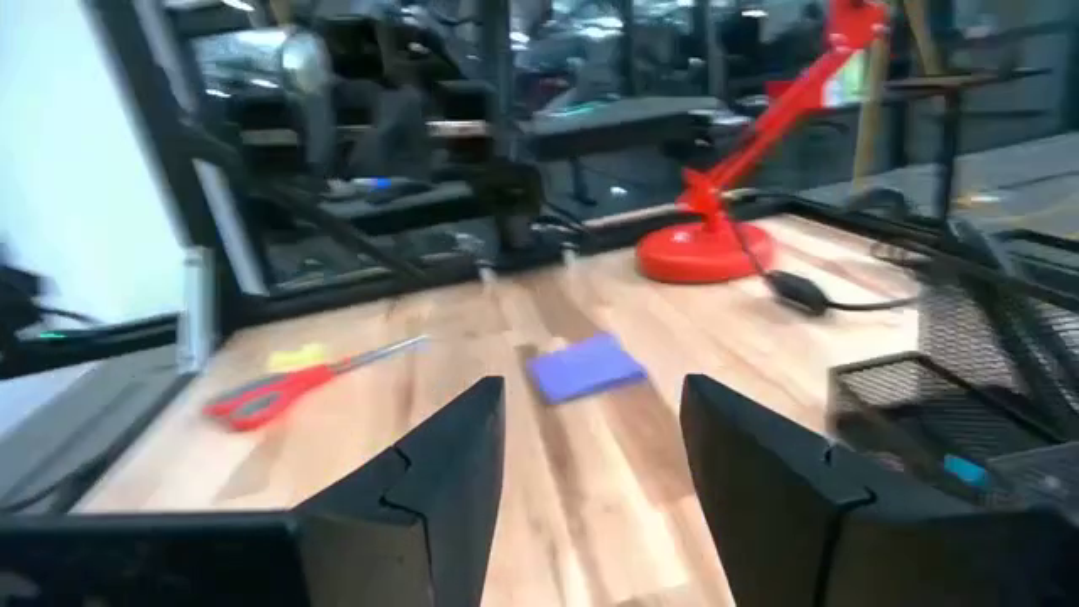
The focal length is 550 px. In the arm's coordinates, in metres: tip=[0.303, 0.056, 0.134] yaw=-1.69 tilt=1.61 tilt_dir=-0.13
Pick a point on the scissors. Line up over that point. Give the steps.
Scissors: pixel (248, 405)
Where the gripper would land: below the picture
Error right in the picture ≈ -0.281 m
Error up in the picture ≈ 0.297 m
Picture right, in the arm's axes = (cos(yaw), sin(yaw)) = (cos(-1.69), sin(-1.69)) = (-0.119, -0.993)
Picture up, in the arm's axes = (-sin(yaw), cos(yaw)) = (0.993, -0.119)
Move = error right × picture right + error up × picture up = -0.281 × (-0.119, -0.993) + 0.297 × (0.993, -0.119) = (0.328, 0.244) m
New position = tip + move = (0.303, 0.056) + (0.328, 0.244) = (0.631, 0.300) m
Length of the move = √(0.328² + 0.244²) = 0.409 m
Already lined up (within 0.02 m)? 0.409 ≥ 0.02, so no
